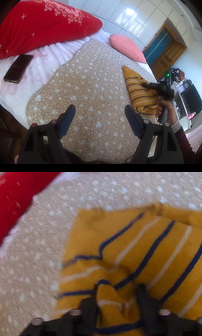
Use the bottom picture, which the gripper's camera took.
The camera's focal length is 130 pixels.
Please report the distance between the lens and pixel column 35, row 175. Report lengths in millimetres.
About 429 millimetres.
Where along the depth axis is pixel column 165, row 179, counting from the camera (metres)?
About 0.256 metres.
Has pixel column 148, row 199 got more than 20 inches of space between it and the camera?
No.
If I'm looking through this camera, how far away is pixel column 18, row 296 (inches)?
About 8.9 inches.
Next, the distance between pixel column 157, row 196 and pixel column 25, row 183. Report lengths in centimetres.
About 48.0 centimetres.
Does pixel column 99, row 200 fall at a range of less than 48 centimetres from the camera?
Yes.
